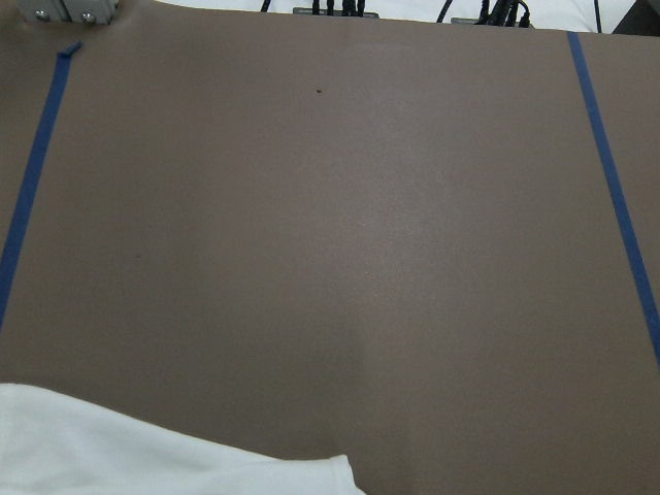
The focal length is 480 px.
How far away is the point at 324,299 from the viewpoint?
0.289 metres

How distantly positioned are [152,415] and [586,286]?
0.275m

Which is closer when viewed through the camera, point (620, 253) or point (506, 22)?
point (620, 253)

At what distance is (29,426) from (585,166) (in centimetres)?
38.8

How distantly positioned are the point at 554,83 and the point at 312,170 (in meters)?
0.214

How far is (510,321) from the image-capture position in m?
0.295

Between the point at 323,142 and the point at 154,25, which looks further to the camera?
the point at 154,25

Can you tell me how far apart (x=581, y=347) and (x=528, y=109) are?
18.3cm

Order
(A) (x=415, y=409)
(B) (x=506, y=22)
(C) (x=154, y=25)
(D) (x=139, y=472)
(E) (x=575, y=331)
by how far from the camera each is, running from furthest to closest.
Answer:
1. (B) (x=506, y=22)
2. (C) (x=154, y=25)
3. (E) (x=575, y=331)
4. (A) (x=415, y=409)
5. (D) (x=139, y=472)

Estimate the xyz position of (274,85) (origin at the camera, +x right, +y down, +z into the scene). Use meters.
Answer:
(-0.042, -0.120, 0.355)

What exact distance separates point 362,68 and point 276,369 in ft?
0.777

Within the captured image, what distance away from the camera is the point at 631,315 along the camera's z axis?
0.998ft

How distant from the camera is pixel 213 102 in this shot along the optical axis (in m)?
0.344

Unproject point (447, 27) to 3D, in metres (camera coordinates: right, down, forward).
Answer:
(0.096, -0.182, 0.397)

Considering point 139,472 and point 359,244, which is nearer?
point 139,472

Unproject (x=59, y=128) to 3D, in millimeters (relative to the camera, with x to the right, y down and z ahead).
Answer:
(-185, -80, 323)

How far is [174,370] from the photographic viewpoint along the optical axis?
0.263m

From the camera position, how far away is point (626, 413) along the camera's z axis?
0.278 meters

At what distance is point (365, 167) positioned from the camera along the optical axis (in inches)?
13.09

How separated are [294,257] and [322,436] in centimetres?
10.6

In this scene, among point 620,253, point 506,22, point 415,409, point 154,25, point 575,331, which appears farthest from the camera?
point 506,22

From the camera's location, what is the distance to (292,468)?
24.4 cm

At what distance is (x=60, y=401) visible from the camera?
250mm
